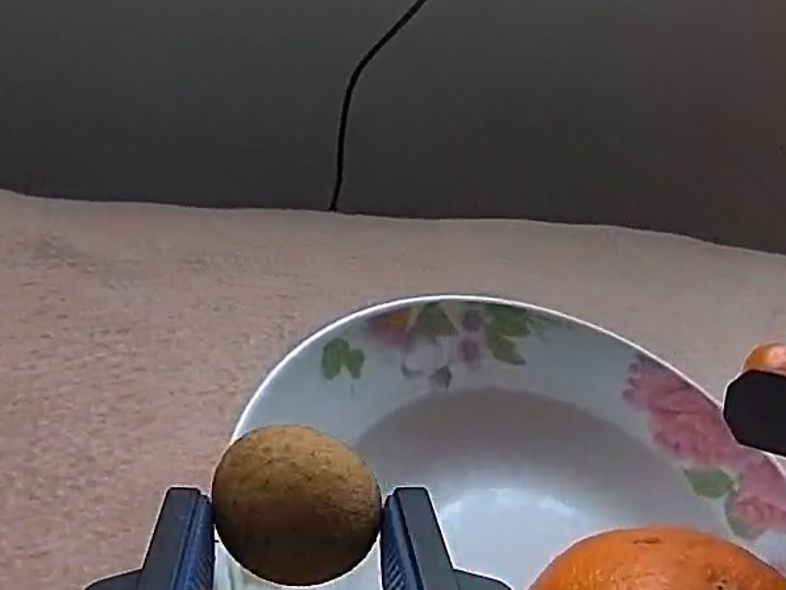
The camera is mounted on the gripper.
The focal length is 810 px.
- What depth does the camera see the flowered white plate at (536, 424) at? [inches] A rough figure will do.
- 9 inches
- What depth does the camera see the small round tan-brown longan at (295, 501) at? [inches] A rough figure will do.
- 4 inches
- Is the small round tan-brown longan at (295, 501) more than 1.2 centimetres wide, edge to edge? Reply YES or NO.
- YES
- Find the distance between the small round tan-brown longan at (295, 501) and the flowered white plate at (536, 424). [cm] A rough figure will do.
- 14 centimetres
